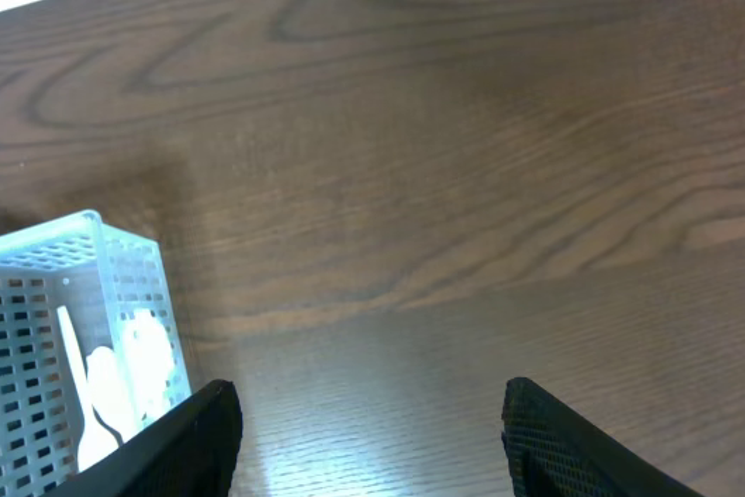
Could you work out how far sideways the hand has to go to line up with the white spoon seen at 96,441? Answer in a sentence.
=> Relative to the jaws, the side-to-side position of the white spoon seen at 96,441 is 22.2 cm to the left.
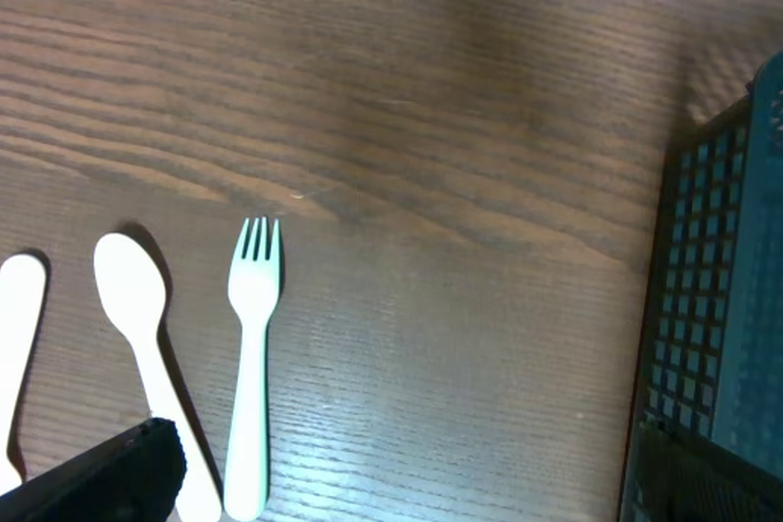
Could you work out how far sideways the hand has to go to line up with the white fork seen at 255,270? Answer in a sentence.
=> Relative to the jaws, the side-to-side position of the white fork seen at 255,270 is 7.7 cm to the left.
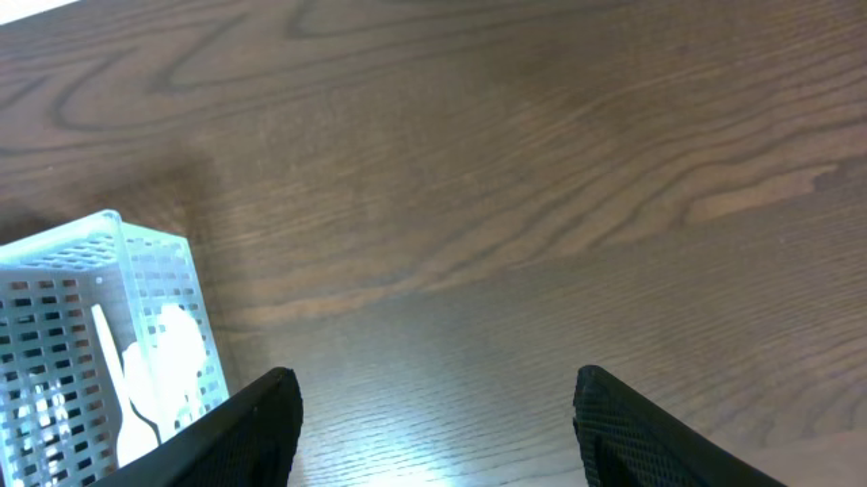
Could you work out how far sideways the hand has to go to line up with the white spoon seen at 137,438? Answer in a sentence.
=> Relative to the jaws, the side-to-side position of the white spoon seen at 137,438 is 25.0 cm to the left.
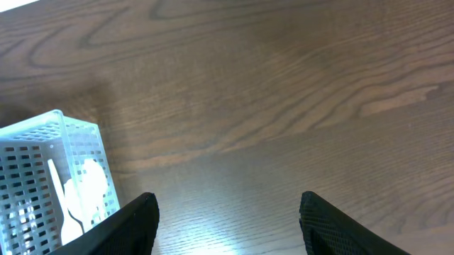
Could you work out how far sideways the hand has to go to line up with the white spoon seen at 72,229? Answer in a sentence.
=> Relative to the jaws, the side-to-side position of the white spoon seen at 72,229 is 25.0 cm to the left.
